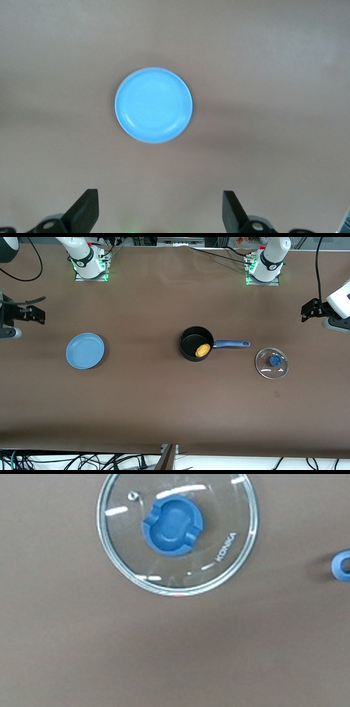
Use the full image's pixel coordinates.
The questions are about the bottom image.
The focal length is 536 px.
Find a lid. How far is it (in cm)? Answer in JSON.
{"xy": [176, 535], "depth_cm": 53.0}
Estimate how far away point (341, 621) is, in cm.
59.7
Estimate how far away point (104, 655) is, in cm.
61.1
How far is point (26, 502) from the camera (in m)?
0.580
